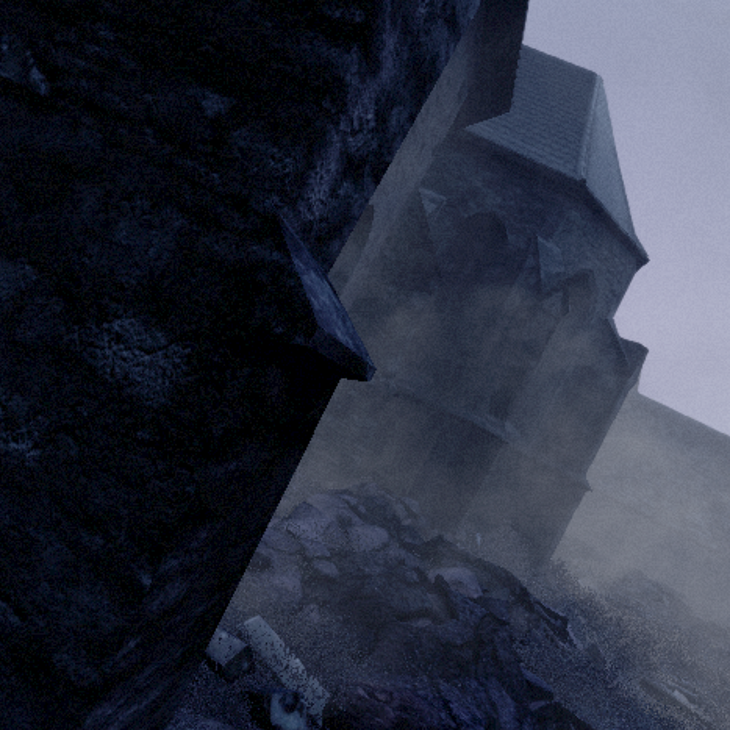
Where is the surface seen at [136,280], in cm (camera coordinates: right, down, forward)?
(-54, -20, 122)

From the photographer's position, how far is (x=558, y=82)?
1261 cm

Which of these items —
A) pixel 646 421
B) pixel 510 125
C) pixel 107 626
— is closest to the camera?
pixel 107 626

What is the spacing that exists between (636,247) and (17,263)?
476 inches

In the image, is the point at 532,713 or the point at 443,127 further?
the point at 443,127

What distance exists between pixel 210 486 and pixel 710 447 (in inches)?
1251

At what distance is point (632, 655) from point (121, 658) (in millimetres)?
8703

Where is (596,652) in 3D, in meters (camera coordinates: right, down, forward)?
(3.15, 3.90, 6.66)

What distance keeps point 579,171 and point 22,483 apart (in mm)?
11138

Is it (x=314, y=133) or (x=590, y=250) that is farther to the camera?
(x=590, y=250)

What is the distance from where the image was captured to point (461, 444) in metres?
8.39

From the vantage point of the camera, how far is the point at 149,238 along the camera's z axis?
1.22 m

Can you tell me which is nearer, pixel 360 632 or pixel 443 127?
pixel 360 632

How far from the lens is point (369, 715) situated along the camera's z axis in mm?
2697

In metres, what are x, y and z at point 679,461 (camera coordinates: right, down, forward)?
(15.99, 4.91, 24.84)

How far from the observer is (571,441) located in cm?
1062

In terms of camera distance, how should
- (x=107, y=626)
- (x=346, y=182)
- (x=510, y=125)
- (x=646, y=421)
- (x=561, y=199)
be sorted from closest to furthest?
(x=107, y=626)
(x=346, y=182)
(x=561, y=199)
(x=510, y=125)
(x=646, y=421)

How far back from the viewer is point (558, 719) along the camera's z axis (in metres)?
3.72

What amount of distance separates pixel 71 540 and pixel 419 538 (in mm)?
6305

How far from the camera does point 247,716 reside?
2.45 meters

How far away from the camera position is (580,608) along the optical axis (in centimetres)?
848

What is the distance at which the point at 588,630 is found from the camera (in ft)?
26.9

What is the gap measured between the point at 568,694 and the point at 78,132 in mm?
5391
